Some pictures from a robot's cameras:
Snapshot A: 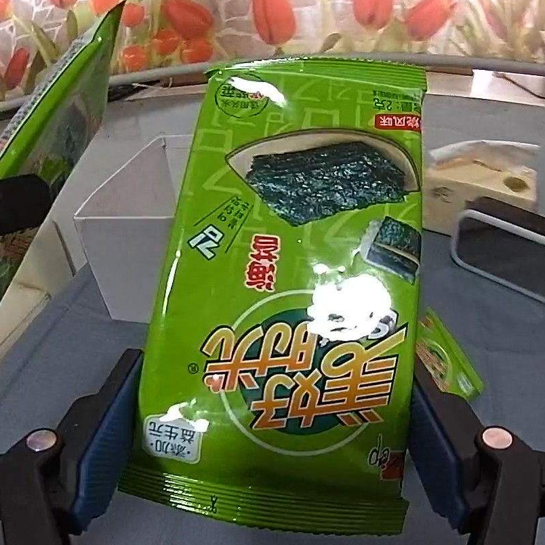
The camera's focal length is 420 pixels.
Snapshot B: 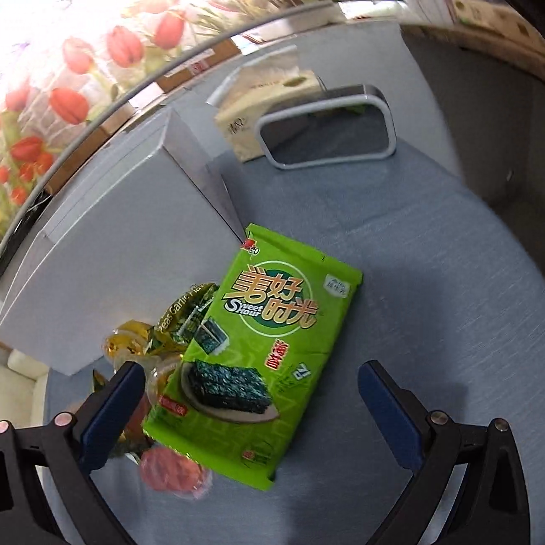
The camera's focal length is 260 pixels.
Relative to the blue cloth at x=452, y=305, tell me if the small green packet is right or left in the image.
left

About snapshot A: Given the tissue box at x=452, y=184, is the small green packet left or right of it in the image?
left

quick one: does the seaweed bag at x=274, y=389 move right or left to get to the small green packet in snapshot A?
left

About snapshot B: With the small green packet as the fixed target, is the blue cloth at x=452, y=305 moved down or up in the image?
down

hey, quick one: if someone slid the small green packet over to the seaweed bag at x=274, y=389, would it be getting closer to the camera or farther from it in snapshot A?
closer

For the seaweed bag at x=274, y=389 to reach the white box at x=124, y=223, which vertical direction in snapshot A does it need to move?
up

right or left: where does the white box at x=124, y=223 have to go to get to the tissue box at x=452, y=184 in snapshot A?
right

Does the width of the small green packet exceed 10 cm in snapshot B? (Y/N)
N

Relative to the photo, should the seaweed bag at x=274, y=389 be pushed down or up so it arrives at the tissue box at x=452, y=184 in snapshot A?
up

